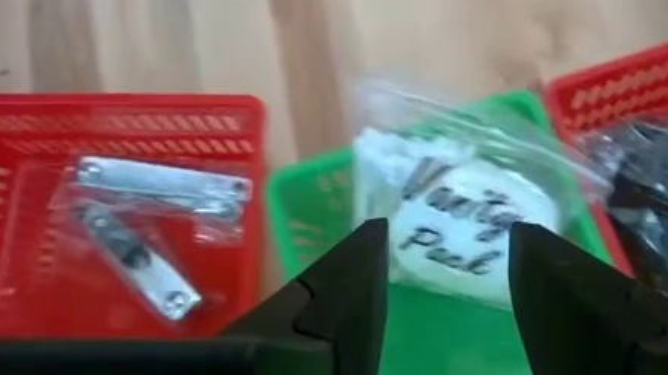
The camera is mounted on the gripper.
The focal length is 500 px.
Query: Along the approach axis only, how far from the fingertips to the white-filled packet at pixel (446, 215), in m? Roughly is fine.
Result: 0.06 meters
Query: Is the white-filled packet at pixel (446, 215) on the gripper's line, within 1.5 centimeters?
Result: No
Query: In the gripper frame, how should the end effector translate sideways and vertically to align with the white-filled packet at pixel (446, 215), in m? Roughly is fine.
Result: Right 0.01 meters; down 0.03 meters
